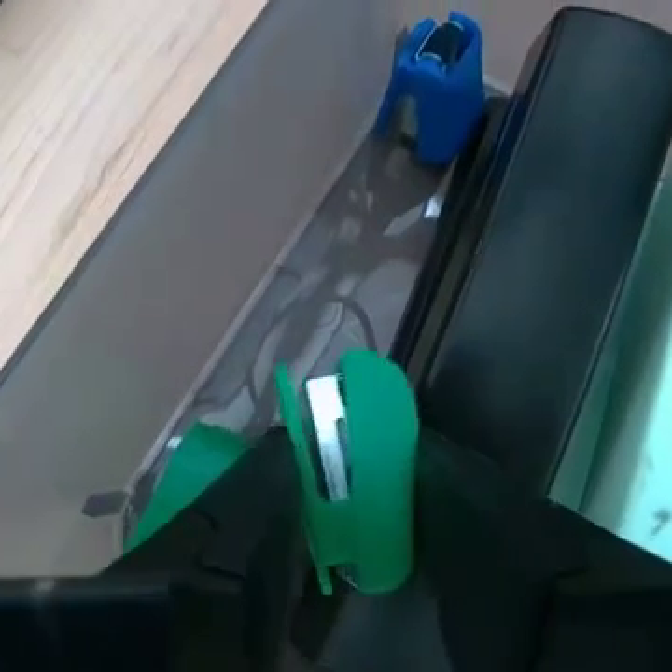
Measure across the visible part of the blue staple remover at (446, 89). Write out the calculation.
Physical span: about 2.4 cm
Endpoints: (390, 74), (484, 100)
Apparent span = sqrt((484 - 390)^2 + (100 - 74)^2) = 98 px
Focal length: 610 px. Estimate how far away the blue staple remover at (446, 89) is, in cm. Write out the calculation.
Distance from the camera = focal length * physical span / apparent span = 610 * 2.4 / 98 = 14.9 cm
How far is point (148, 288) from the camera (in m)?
0.169
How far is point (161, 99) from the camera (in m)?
0.182
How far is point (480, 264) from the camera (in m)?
0.120
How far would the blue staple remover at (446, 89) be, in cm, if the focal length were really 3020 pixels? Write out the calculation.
Distance from the camera = focal length * physical span / apparent span = 3020 * 2.4 / 98 = 74.0 cm
